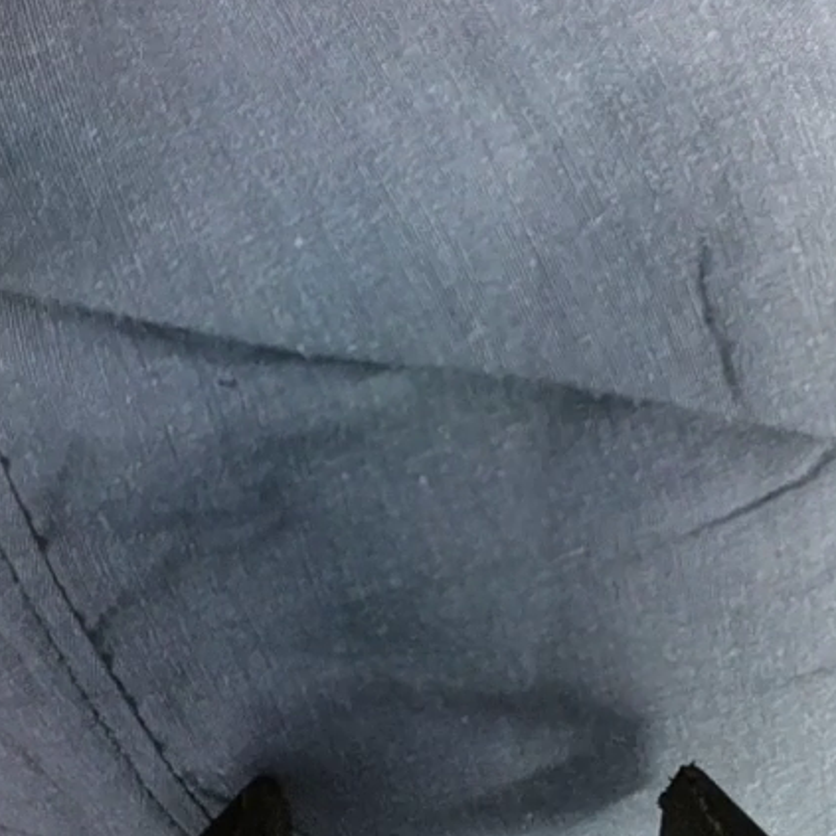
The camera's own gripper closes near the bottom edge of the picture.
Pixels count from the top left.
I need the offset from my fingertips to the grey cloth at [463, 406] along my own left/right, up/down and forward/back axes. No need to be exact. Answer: left by 0 inches, up by 2 inches, forward by 1 inch
